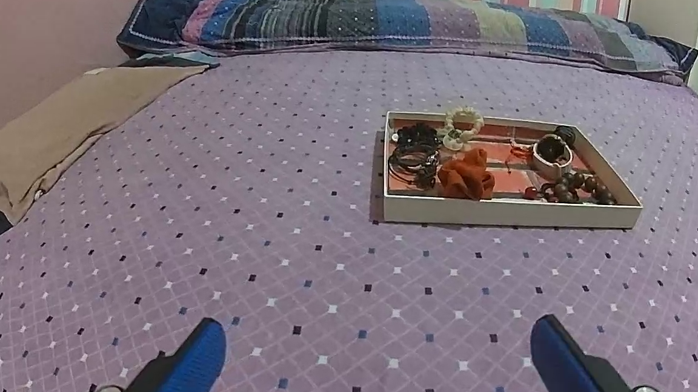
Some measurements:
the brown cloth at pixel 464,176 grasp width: 2 in
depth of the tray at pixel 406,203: 16 in
